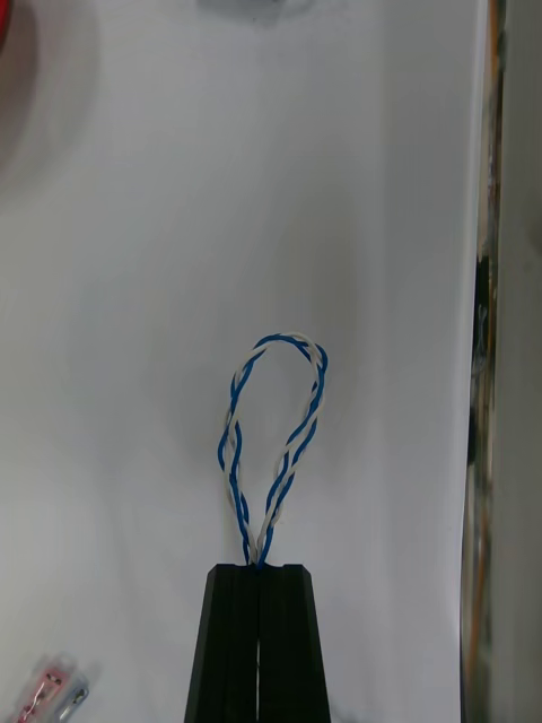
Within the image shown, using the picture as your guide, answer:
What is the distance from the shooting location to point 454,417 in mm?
130

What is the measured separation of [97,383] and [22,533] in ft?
0.175

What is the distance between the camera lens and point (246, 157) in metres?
0.119

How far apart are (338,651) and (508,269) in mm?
126

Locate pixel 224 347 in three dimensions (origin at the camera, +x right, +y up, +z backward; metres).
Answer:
(-0.011, 0.004, -0.127)

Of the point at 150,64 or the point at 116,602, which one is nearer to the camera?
the point at 150,64

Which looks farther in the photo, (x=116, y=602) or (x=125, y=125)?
(x=116, y=602)

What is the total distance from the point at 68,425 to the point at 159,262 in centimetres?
5.4

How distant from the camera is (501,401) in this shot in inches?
4.86

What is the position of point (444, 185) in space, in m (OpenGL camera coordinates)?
(0.050, 0.048, -0.120)

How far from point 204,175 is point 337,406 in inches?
2.90

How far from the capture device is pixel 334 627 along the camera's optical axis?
140 millimetres

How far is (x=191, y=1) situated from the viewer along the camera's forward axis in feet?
0.370

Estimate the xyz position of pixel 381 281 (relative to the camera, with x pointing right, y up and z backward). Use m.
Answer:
(0.033, 0.022, -0.124)

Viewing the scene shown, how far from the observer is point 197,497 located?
13.3 centimetres

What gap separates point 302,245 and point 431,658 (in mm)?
136

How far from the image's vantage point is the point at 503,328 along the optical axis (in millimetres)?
120

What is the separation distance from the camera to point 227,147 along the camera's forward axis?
0.118 meters

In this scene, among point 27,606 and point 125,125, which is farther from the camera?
point 27,606

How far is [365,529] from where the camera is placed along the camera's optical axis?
0.135 metres

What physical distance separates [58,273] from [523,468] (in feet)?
0.450
